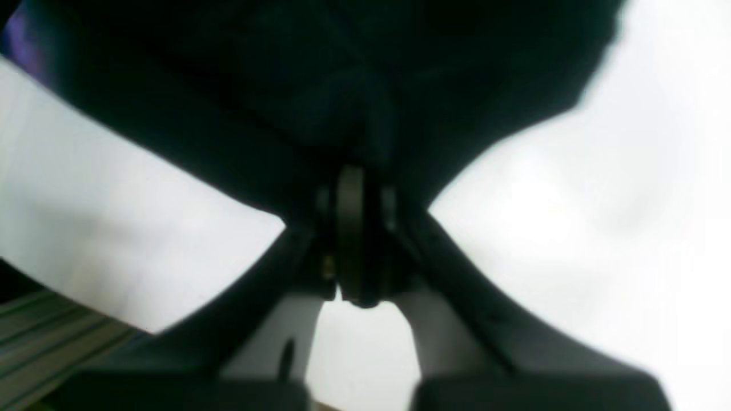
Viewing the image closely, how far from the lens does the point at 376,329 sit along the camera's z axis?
0.179m

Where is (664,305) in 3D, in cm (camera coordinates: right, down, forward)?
(15.4, 5.2, 16.0)

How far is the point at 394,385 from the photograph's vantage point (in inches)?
7.17

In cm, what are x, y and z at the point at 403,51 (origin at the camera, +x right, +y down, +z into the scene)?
(1.8, -7.3, 14.6)

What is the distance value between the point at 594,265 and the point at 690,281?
48 millimetres

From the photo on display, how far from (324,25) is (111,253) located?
18.6cm

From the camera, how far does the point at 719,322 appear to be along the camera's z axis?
158mm

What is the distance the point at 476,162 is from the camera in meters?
0.160

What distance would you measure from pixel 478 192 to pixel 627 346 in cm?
11.5

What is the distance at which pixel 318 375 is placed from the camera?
0.187 metres

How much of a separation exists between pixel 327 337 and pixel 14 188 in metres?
0.223

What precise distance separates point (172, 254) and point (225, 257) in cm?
3.5

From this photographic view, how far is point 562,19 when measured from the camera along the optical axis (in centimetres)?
13.9

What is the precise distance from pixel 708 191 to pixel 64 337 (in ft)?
1.480

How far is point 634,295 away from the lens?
0.161 m

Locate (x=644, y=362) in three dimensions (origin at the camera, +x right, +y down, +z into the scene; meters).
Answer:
(0.148, 0.083, 0.164)

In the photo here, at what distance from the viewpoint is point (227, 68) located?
0.155 meters

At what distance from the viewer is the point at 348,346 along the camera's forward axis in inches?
7.19
